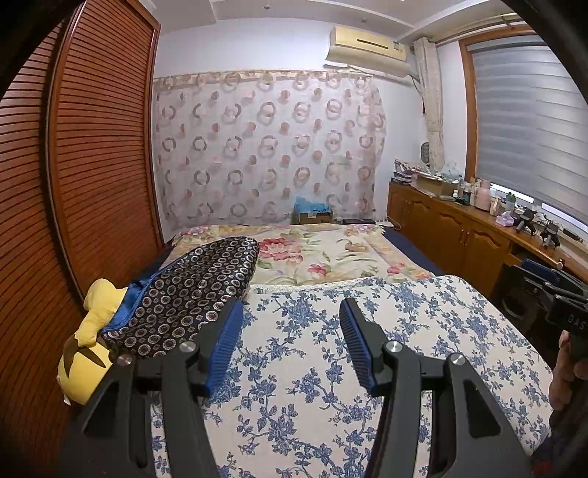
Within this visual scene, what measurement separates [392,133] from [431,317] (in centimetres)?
222.1

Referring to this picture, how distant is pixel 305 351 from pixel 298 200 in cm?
191.1

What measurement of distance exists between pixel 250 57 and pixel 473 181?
2.29 meters

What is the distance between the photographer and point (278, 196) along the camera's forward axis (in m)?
2.10

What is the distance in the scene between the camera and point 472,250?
117.4 centimetres

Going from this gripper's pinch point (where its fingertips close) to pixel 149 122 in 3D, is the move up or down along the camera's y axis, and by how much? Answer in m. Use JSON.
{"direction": "up", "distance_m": 0.688}

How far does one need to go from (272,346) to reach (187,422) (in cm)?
29.4

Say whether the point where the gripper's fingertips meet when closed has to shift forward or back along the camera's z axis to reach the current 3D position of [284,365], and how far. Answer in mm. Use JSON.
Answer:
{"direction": "forward", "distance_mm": 153}

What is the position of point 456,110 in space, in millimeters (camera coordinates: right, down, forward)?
(1534, -1251, 1405)

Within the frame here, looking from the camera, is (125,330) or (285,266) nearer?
(125,330)

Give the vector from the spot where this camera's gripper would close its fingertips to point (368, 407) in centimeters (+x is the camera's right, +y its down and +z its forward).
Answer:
(9.3, 16.2, 7.9)

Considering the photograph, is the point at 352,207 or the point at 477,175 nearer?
the point at 477,175

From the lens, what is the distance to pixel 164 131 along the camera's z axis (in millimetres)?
1643

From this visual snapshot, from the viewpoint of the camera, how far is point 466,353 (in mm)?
259

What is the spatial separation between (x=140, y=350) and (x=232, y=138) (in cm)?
195.8

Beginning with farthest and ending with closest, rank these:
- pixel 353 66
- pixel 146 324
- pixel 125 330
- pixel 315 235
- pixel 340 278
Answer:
pixel 353 66, pixel 315 235, pixel 340 278, pixel 146 324, pixel 125 330

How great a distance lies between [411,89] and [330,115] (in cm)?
106.7

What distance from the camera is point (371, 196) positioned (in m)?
2.19

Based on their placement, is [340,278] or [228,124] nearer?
[340,278]

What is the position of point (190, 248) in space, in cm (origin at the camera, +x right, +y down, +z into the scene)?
(-55.5, 2.2, 115.9)

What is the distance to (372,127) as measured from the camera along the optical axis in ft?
6.26

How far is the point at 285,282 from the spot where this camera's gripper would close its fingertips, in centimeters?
82.4

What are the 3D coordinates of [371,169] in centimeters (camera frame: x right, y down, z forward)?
(79.4, -74.2, 206.9)

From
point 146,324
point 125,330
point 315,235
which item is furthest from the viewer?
point 315,235

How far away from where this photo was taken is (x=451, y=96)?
4.572 ft

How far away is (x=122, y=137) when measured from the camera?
69.6cm

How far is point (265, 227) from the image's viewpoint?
5.050 feet
